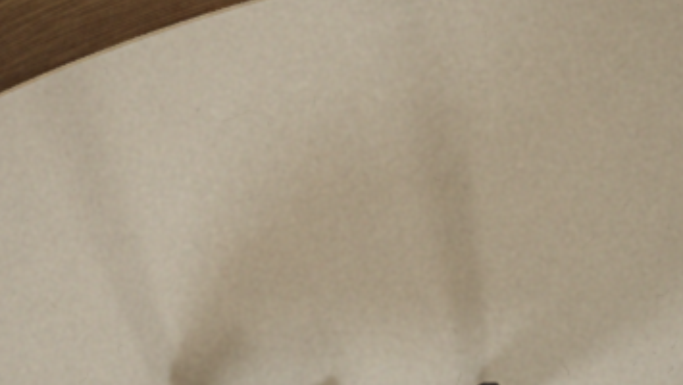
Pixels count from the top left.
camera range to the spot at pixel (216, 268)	142mm
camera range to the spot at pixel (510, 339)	147mm
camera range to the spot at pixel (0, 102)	137mm
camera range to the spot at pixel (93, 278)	140mm
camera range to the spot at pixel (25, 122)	137mm
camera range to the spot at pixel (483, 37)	145mm
